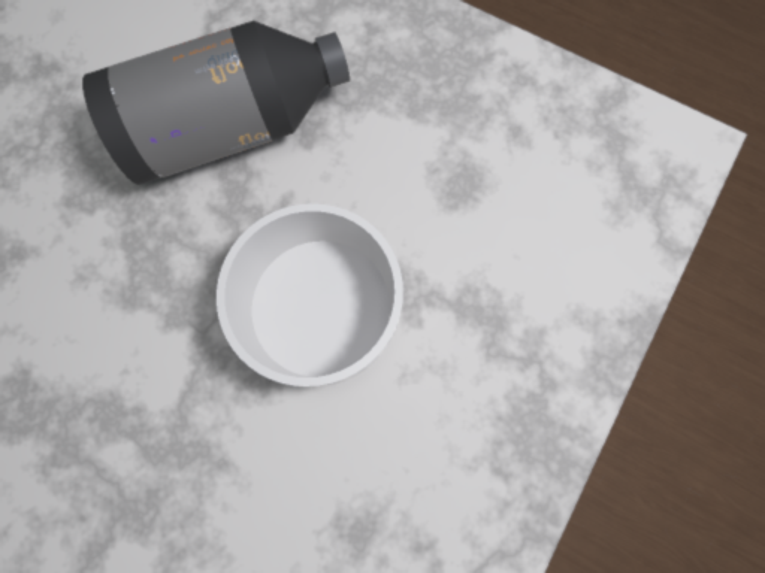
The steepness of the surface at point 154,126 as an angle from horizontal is 42 degrees.
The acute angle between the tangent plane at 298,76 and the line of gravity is 37 degrees.
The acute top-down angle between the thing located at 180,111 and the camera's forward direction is 74 degrees.
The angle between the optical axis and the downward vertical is 13 degrees.
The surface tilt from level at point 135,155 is 63 degrees.
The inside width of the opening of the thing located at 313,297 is 9.0 cm.
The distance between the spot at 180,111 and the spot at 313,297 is 13.0 cm.
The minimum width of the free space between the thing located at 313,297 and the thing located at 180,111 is 5.6 cm.
